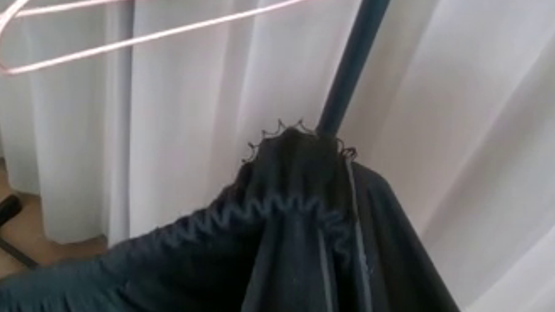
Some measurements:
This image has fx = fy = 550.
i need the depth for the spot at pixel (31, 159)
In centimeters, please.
Around 136.9 centimeters.
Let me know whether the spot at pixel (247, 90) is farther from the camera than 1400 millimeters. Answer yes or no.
no
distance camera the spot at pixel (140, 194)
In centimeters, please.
Roughly 107.2 centimeters.
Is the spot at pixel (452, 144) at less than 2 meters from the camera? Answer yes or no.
yes
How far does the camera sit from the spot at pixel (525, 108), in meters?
Roughly 0.639 meters from the viewpoint.
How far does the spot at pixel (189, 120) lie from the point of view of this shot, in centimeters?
93.7 centimeters from the camera.
